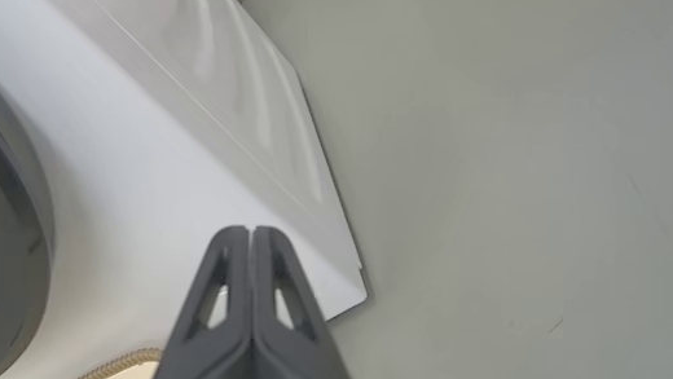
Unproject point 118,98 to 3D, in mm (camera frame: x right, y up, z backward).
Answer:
(-136, 56, -377)

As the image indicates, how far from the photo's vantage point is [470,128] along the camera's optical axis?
0.64 m

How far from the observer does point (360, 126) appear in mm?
725

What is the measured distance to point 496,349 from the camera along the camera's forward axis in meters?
0.50

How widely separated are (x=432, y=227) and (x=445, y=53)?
22.5 cm

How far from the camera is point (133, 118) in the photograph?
389mm

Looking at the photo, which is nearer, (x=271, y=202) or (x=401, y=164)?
(x=271, y=202)

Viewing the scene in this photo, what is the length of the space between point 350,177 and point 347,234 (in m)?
0.10

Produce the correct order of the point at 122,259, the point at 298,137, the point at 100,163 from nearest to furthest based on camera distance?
the point at 100,163
the point at 122,259
the point at 298,137

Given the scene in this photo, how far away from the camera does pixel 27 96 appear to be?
36.3 cm

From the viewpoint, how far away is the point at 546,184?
0.55m

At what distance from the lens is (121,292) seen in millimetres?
497

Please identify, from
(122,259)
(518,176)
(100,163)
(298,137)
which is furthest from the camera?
(298,137)

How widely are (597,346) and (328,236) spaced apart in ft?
0.69

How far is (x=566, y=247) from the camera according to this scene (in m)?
0.51

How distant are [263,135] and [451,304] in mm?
209

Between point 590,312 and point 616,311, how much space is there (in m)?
0.02

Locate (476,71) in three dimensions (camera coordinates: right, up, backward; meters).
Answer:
(0.144, 0.123, -0.676)

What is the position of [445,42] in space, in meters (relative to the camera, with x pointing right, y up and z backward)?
(0.122, 0.167, -0.728)

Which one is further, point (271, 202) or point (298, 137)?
point (298, 137)

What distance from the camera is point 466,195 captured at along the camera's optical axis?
1.946 ft

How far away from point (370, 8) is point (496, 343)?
49.7 centimetres
